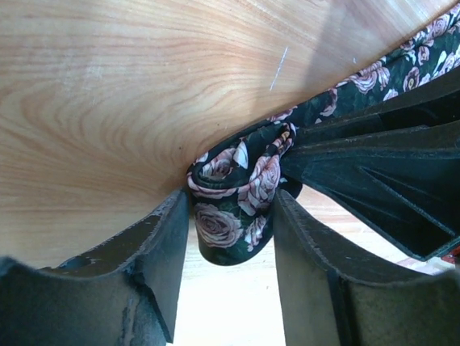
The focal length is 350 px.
what is distance of the rose-printed fabric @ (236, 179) to the camera
Round it. 14 centimetres
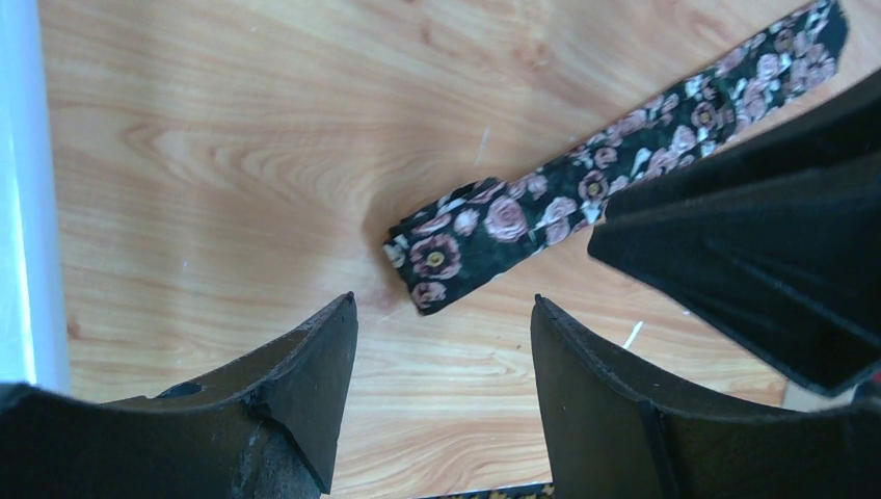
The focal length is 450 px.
what is distance of the rose-printed fabric @ (497, 220) to the camera
Round it. 21 centimetres
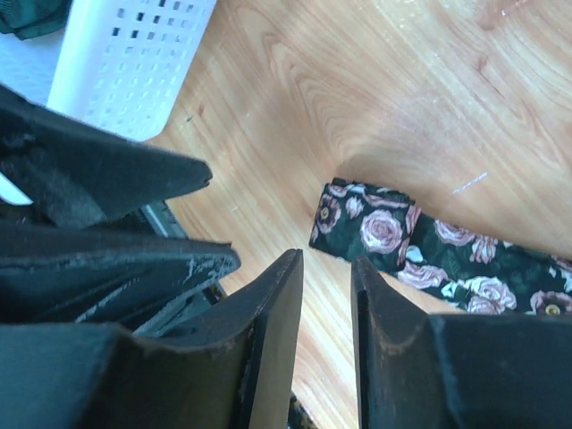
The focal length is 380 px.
what is distance of the rose-printed fabric @ (495, 277) to the camera
Round it. 21 centimetres
